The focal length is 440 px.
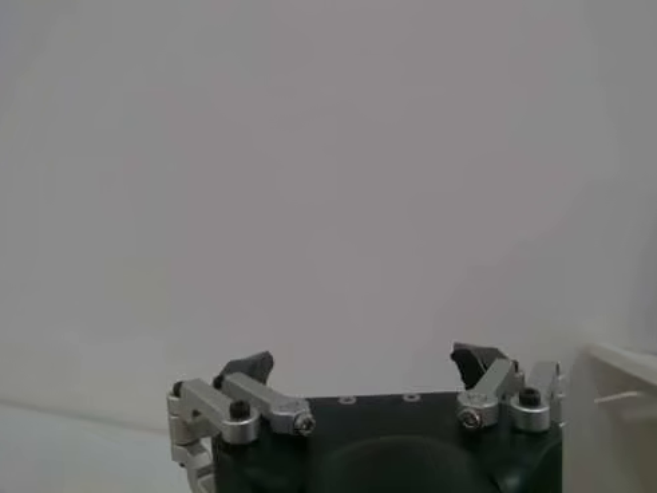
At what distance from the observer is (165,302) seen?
580 mm

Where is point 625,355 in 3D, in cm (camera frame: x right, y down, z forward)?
(35.3, 13.0, 51.1)

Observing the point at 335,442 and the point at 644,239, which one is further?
the point at 644,239

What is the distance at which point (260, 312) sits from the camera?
57.9 centimetres

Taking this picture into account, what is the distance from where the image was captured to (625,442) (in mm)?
576

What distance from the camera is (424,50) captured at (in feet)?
1.841

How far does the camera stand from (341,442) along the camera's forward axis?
137 millimetres

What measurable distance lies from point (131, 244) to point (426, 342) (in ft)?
1.322

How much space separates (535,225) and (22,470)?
0.653m

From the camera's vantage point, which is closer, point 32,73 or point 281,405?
point 281,405

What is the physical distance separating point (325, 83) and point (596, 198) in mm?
382

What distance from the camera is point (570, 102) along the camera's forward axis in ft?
1.845

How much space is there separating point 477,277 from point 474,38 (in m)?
0.306

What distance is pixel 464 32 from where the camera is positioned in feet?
1.835

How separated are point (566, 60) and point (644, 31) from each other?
0.354ft

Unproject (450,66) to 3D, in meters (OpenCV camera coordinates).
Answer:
(0.156, -0.229, 0.562)

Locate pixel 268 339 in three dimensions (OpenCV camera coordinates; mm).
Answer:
(-78, 121, 581)

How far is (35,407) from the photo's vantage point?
0.586 metres

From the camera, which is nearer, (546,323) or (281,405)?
(281,405)

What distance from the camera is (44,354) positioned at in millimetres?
578

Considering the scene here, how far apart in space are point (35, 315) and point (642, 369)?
2.403 feet
